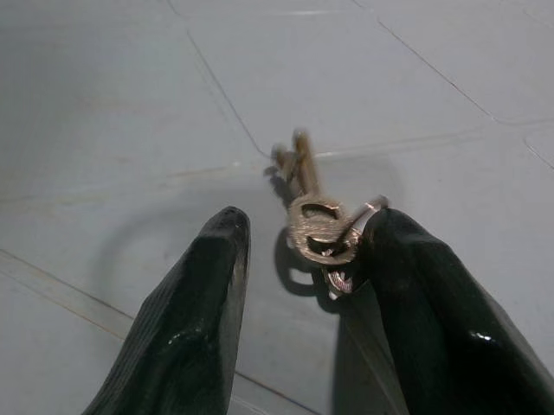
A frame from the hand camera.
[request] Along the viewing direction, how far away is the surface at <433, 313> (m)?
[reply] Roughly 0.064 m.
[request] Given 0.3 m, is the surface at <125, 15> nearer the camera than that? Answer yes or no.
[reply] yes
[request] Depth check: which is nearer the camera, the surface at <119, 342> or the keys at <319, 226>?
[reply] The surface at <119, 342> is nearer the lens.
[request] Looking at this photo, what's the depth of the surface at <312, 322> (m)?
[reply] 0.094 m.
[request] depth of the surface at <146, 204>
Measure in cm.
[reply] Around 11.4 cm.
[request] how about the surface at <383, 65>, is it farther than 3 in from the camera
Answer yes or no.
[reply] yes
